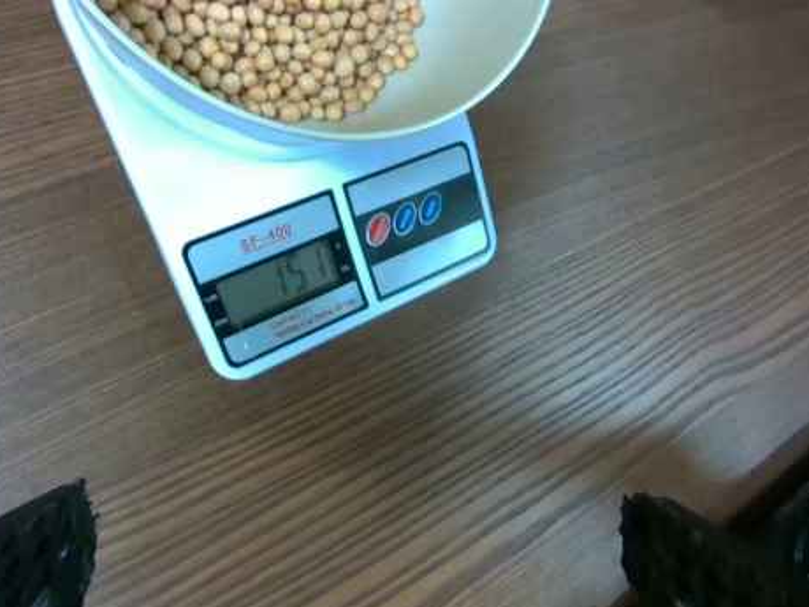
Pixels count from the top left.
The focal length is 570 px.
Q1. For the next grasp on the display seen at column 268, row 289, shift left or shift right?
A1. left

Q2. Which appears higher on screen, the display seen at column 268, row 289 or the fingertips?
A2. The display seen at column 268, row 289.

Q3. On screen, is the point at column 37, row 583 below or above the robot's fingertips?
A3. Below.

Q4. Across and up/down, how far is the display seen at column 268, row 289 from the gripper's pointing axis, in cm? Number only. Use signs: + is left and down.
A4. [4.4, 2.3]

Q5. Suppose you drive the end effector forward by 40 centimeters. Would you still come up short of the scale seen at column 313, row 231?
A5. No.

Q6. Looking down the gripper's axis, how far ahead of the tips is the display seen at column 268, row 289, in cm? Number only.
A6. 15.0

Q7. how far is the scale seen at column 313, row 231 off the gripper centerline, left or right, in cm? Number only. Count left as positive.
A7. 2.5

